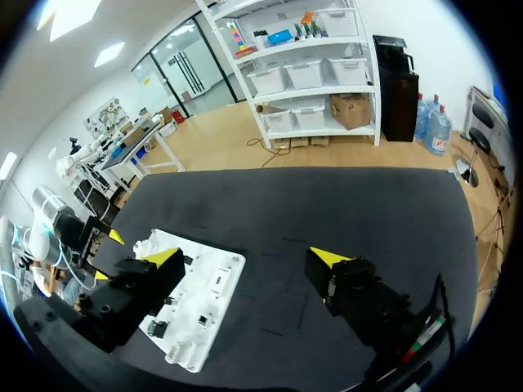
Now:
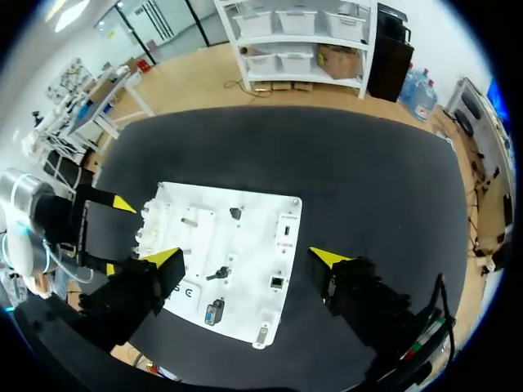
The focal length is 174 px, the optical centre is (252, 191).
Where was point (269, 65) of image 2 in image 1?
[285, 122]
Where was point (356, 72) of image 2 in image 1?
[369, 117]
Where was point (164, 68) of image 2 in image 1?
[197, 121]
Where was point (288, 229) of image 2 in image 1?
[219, 279]
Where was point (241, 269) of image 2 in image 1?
[186, 304]
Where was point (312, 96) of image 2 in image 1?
[328, 151]
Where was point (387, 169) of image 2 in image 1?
[347, 226]
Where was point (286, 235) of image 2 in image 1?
[216, 283]
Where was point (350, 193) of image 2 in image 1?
[293, 253]
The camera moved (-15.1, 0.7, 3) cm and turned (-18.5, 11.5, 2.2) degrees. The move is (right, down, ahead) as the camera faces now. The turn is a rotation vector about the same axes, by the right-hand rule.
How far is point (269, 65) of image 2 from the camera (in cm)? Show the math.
In image 1: (285, 122)
Lens distortion: too large to triangulate
Depth by eye ≈ 119.5 cm
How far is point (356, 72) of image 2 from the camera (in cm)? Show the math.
In image 1: (369, 117)
Lens distortion: too large to triangulate
Depth by eye ≈ 102.9 cm
